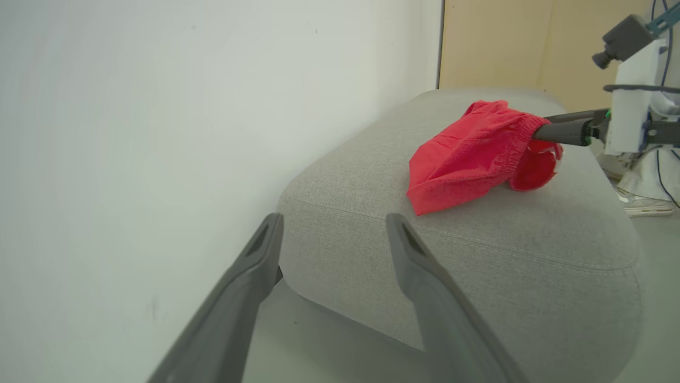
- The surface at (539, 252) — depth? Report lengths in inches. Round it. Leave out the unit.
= 11
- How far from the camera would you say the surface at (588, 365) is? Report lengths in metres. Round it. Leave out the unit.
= 0.26
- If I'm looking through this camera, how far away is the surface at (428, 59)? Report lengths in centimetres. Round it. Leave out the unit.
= 146
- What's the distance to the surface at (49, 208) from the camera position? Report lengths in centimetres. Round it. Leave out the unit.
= 30
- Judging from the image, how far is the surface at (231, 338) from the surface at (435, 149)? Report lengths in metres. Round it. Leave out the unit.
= 0.34
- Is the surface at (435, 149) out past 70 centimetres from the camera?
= No.
